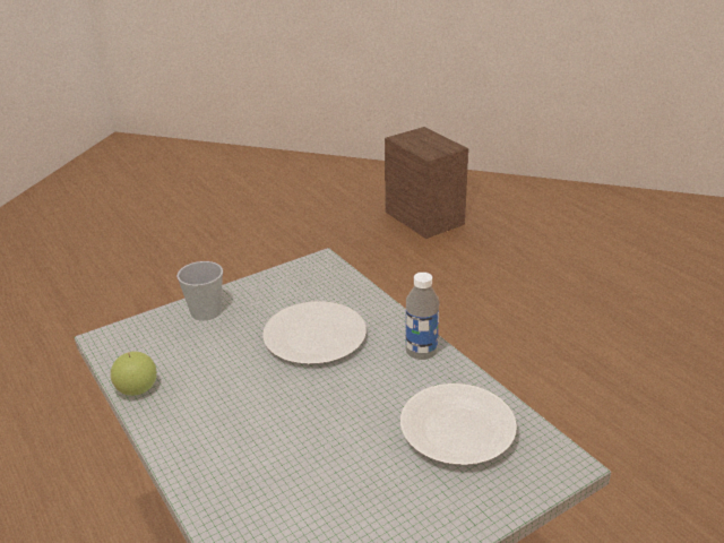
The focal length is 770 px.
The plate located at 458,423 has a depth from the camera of 1.2 m.
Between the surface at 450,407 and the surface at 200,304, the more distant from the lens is the surface at 200,304.
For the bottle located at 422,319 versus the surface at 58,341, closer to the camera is the bottle located at 422,319.
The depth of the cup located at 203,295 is 1.4 m.
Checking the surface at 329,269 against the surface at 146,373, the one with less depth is the surface at 146,373.
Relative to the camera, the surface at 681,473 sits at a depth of 2.1 m.
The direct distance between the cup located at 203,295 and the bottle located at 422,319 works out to 0.4 m.
